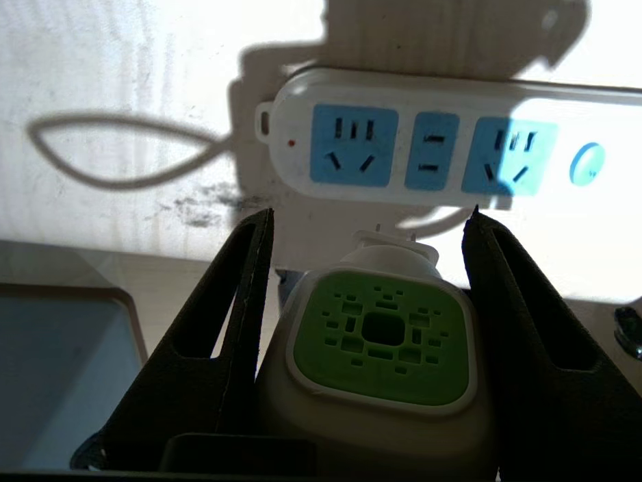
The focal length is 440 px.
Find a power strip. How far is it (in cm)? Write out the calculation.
Position in the image: (391, 138)
Endpoints: (462, 205), (471, 82)
Size in the image = sqrt((471 - 462)^2 + (205 - 82)^2) = 123 px
Real size ≈ 5.3 cm
Depth = focal length * real size / size in the image = 440 * 5.3 / 123 = 19.0 cm
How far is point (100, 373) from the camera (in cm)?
109.4
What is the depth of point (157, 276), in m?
1.223
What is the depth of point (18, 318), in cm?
110.0
